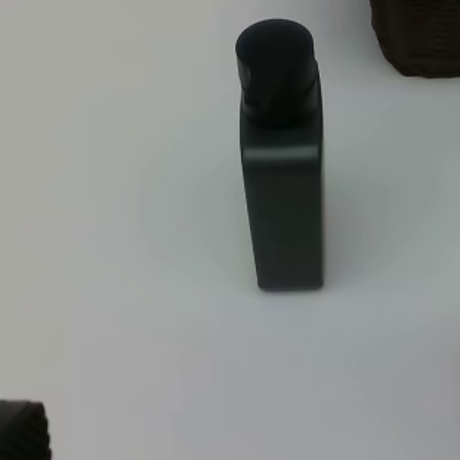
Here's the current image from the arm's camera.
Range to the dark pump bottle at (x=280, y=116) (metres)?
Depth: 0.351 metres.
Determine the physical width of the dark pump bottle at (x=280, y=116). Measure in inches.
Roughly 1.2 inches.
